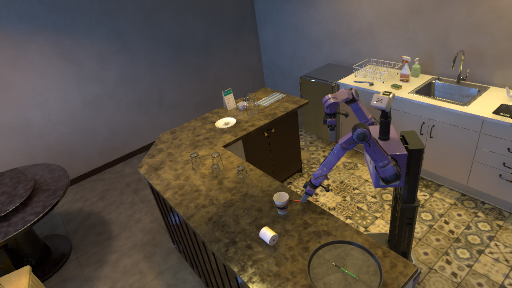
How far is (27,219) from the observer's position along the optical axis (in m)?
2.554

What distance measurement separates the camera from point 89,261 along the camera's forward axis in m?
3.107

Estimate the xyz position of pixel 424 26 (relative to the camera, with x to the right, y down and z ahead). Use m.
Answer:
(1.719, -1.199, 3.267)

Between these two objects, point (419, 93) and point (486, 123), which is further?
point (419, 93)

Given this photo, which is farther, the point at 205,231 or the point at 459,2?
the point at 459,2

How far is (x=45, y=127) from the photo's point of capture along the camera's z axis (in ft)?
12.706

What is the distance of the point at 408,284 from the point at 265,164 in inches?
78.01

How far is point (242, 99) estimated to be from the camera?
3.454m

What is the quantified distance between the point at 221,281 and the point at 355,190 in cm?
189.8

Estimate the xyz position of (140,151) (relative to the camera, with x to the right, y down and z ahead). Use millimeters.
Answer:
(-1709, 111, 4738)

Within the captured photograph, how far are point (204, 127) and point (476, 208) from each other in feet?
8.673

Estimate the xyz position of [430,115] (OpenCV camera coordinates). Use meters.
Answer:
(1.638, -0.268, 3.007)

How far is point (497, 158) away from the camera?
270.7cm

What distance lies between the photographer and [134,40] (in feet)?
13.721

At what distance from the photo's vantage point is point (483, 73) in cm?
303.6

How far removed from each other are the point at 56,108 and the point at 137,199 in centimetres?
148.3

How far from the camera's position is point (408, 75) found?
3305mm

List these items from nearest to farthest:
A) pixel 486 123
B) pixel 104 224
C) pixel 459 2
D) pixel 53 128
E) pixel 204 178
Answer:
pixel 204 178 < pixel 486 123 < pixel 459 2 < pixel 104 224 < pixel 53 128

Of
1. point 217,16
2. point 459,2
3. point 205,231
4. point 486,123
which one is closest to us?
point 205,231

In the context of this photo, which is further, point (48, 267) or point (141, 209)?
point (141, 209)

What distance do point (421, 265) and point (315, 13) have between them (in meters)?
3.248

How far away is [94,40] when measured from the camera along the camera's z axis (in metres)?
3.893

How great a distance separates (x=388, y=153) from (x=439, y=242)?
148.4 centimetres
